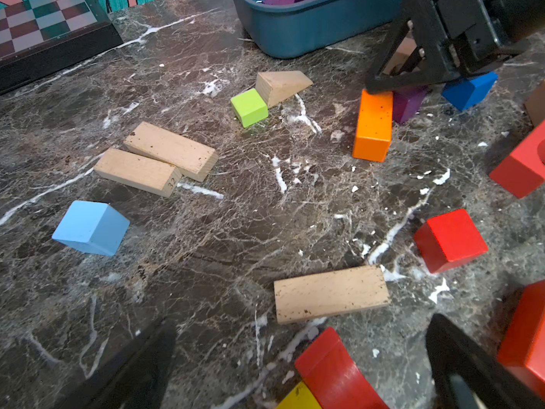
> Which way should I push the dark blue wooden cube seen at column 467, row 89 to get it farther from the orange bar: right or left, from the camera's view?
right
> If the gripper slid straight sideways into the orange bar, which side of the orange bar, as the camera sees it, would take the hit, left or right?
left
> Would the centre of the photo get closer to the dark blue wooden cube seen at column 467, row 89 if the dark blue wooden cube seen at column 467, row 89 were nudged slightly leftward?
yes
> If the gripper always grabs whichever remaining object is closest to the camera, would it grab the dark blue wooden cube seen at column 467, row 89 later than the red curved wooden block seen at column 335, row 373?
yes
